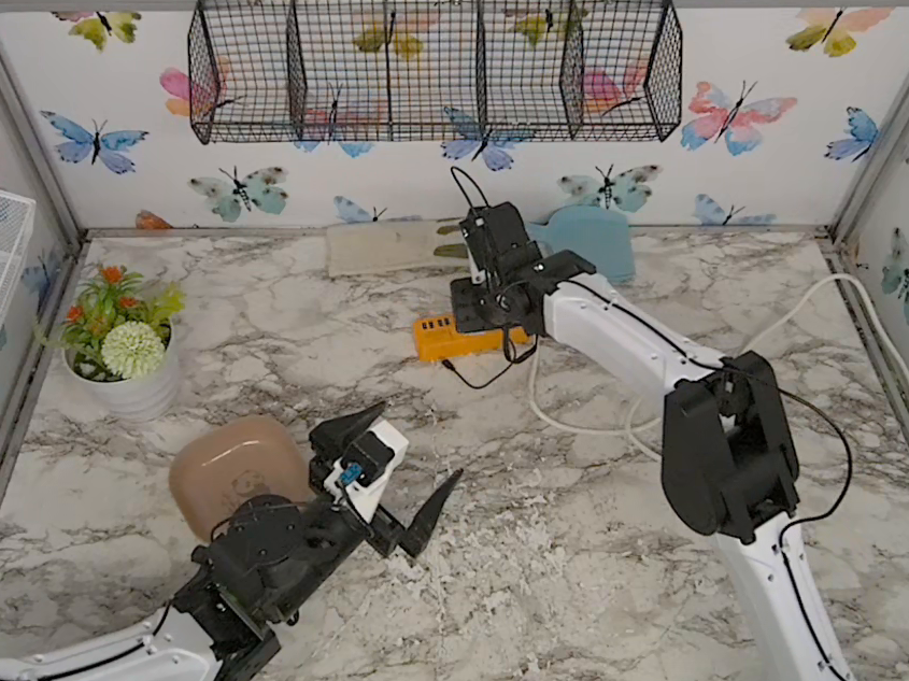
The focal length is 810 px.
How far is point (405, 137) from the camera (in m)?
0.967
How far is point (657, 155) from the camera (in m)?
1.172
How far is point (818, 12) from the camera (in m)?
1.000
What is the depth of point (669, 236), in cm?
123.8
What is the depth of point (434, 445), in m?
1.001
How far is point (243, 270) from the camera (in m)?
1.195
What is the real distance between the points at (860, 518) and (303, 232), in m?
0.845
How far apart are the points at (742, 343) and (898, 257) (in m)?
0.271
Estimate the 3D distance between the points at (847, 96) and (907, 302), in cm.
29.8
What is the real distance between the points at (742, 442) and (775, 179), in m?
0.671
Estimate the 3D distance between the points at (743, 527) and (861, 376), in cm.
55.6
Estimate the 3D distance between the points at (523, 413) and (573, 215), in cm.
36.2
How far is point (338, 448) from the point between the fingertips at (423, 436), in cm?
9.1
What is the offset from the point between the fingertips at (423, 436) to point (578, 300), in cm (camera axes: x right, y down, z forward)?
14.1, -12.7, -2.7
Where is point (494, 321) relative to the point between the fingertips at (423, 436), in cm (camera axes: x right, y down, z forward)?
8.1, -10.6, 14.8
